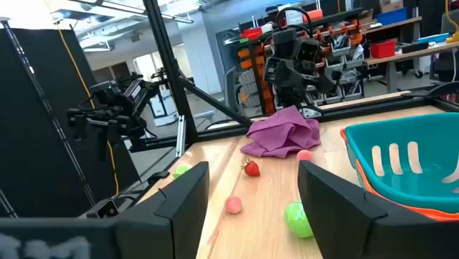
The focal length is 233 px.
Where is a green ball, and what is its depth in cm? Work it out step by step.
Pixel: (297, 217)
Edges: (290, 204), (302, 237)
Apparent size = sqrt((302 - 290)^2 + (237 - 204)^2) = 35 px
Actual size: about 4.5 cm
Depth = focal length * actual size / apparent size = 233 * 4.5 / 35 = 30.0 cm
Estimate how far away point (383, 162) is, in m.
0.40
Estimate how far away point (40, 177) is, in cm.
194.1
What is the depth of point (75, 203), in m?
2.17
